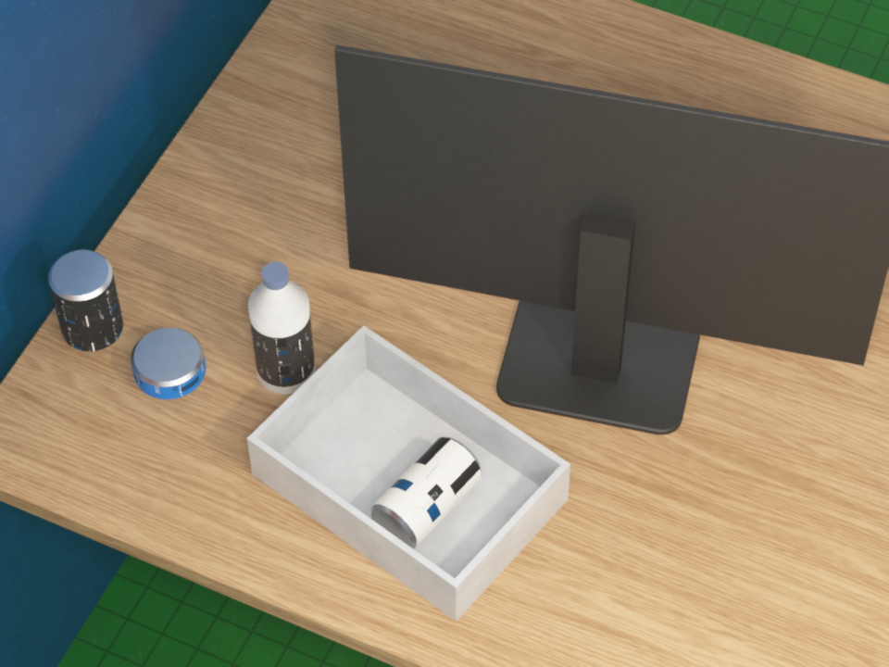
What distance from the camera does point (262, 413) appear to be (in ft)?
8.546

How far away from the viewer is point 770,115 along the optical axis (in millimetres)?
2867

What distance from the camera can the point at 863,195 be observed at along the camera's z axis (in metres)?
2.289

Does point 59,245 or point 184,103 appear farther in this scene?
point 184,103

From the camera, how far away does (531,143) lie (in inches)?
92.44

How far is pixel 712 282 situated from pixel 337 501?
18.75 inches

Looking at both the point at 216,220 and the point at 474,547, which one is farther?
the point at 216,220

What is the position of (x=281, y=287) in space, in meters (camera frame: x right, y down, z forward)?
(-0.181, -0.051, 2.487)

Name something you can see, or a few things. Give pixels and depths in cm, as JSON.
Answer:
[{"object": "can", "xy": [168, 363], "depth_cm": 260.4}]

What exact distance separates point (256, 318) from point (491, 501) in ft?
1.102

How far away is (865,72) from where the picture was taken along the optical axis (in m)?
3.930

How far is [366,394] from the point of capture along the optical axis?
2.616 meters

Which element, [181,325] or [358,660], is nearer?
[181,325]

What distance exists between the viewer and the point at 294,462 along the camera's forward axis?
8.403ft

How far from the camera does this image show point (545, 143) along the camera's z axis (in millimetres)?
2342

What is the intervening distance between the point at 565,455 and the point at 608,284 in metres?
0.222

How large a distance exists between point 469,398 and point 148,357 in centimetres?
38.6

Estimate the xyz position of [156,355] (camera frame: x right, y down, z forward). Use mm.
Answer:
(-335, 25, 2611)
